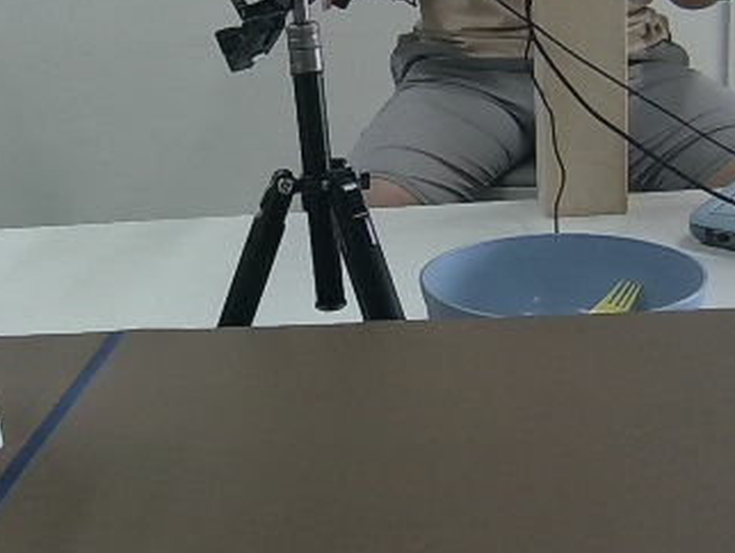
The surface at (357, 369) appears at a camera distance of 60.7 centimetres.
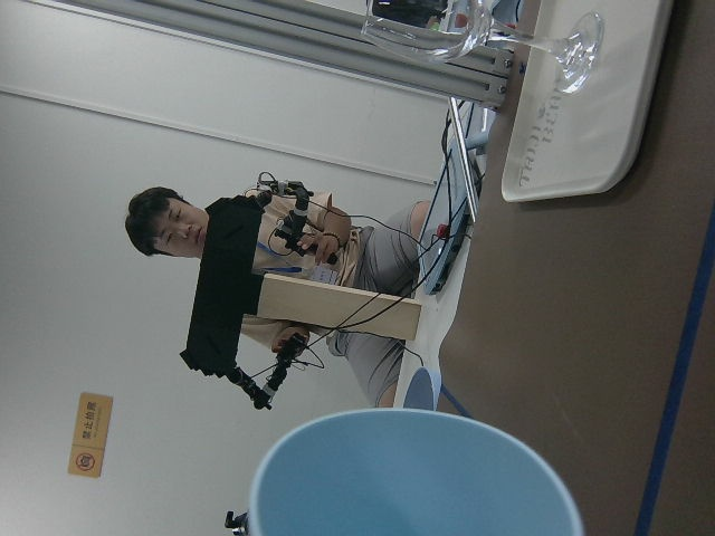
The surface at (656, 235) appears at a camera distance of 32.2 centimetres.
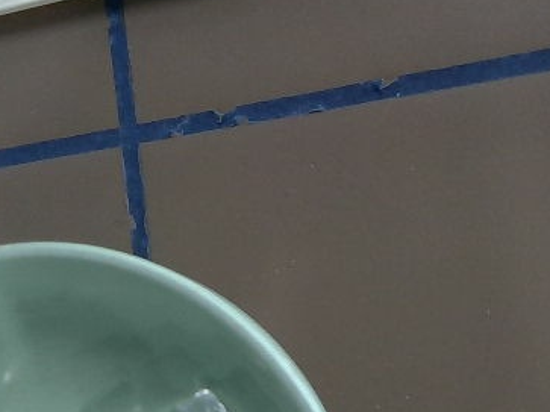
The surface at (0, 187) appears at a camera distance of 38.4 centimetres.
